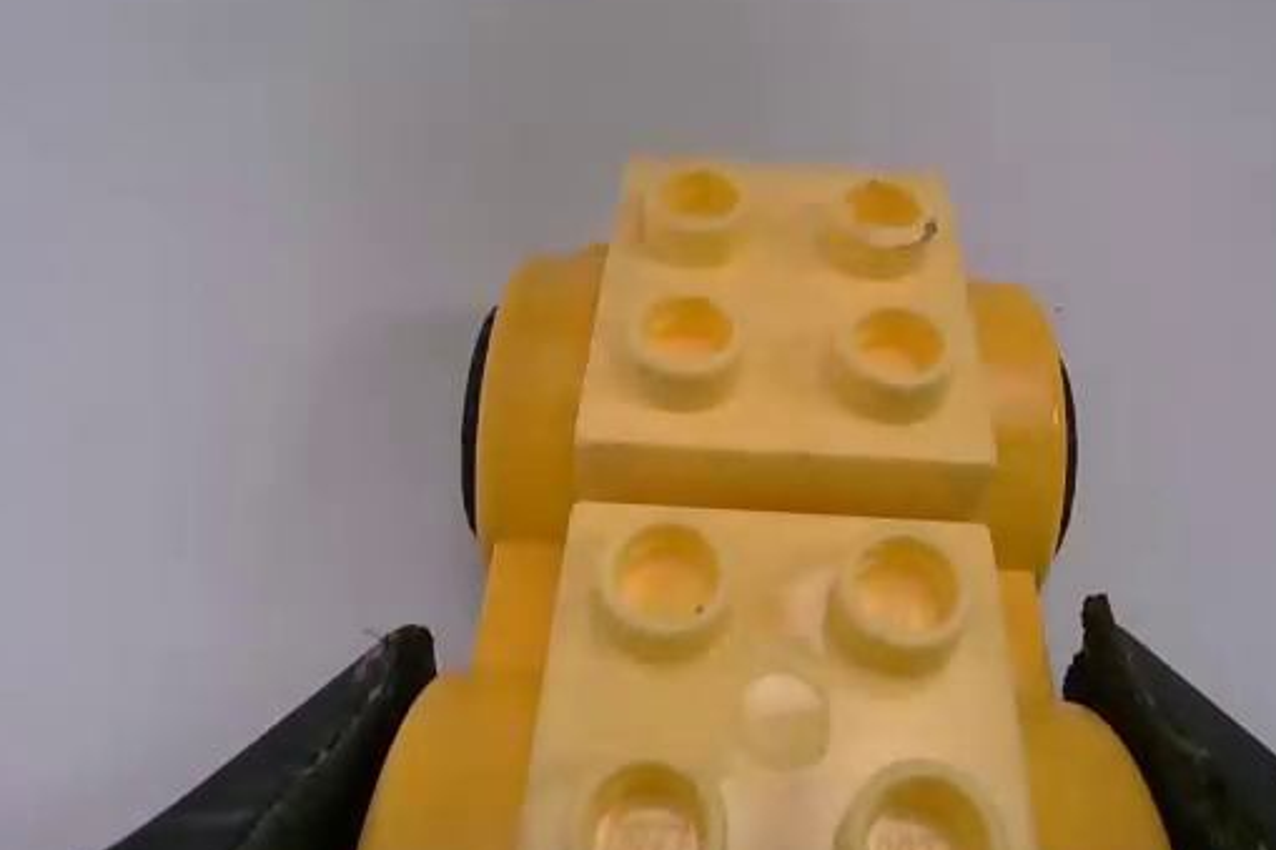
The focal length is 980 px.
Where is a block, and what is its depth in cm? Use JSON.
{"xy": [778, 735], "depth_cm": 6.2}
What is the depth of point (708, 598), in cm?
6.8
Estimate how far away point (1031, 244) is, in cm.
15.4
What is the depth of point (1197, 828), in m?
0.064
